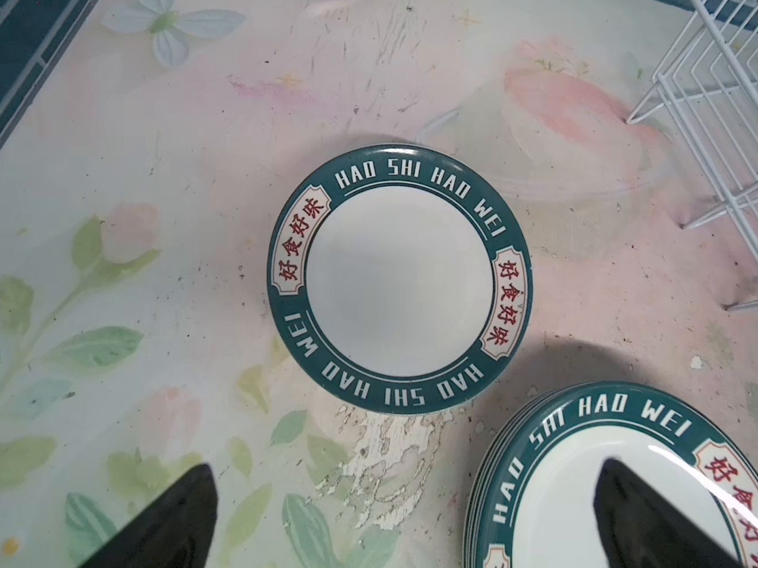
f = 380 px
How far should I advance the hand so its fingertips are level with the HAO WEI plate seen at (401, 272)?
About 7.3 in.
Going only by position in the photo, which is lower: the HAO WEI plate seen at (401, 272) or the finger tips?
The finger tips.
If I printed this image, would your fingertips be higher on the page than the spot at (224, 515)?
Yes.
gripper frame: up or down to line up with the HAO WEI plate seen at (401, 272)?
Down.
